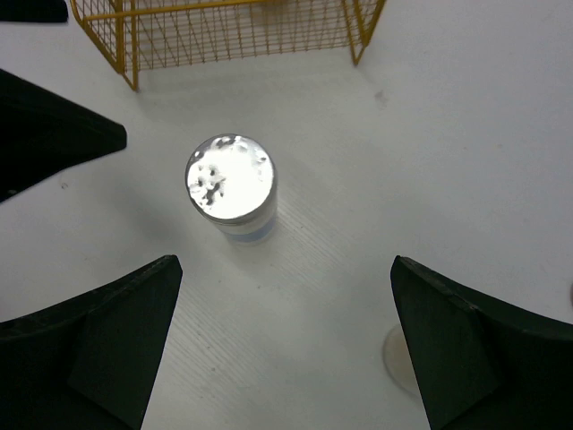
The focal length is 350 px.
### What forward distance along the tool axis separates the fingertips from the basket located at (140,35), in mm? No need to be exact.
345

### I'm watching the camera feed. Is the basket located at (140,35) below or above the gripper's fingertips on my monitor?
above

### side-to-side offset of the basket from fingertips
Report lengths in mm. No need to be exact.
left by 171

